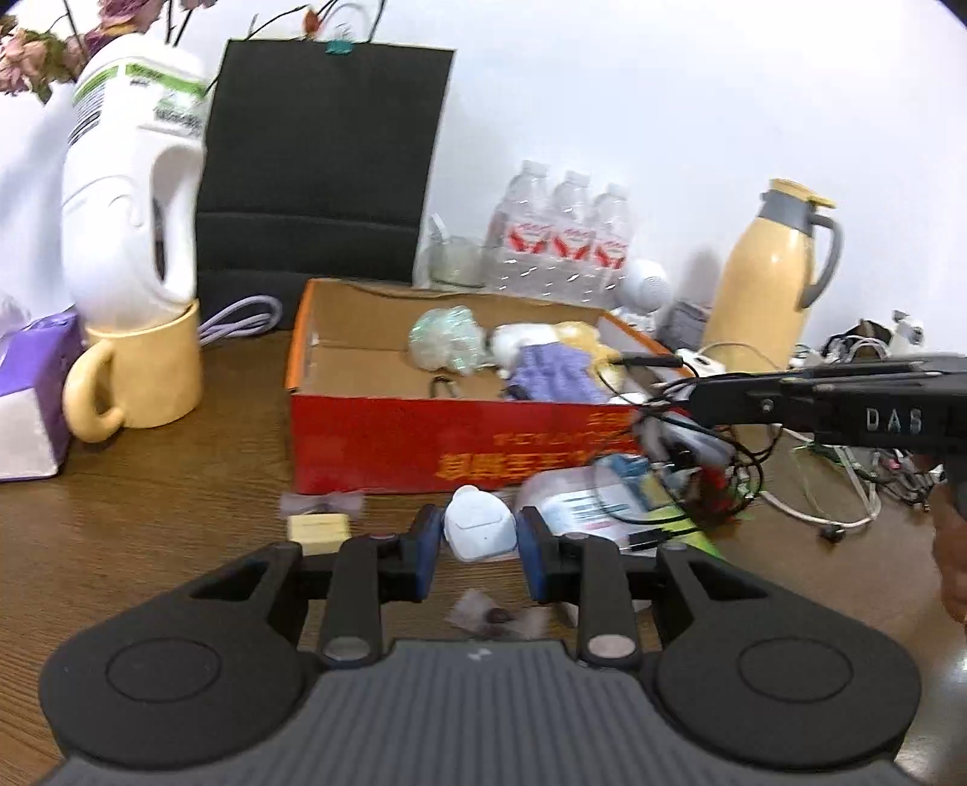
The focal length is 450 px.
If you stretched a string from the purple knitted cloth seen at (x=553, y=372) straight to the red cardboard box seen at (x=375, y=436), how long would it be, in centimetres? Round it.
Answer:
about 20 centimetres
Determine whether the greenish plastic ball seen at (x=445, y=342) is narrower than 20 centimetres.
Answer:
yep
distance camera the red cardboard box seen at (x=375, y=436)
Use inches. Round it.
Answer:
about 10 inches
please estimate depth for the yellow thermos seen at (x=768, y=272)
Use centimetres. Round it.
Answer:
about 48 centimetres
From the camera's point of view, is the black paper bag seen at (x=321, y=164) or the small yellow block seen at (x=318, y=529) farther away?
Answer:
the black paper bag
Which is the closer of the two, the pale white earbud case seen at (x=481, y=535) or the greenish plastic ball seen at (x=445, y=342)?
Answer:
the pale white earbud case
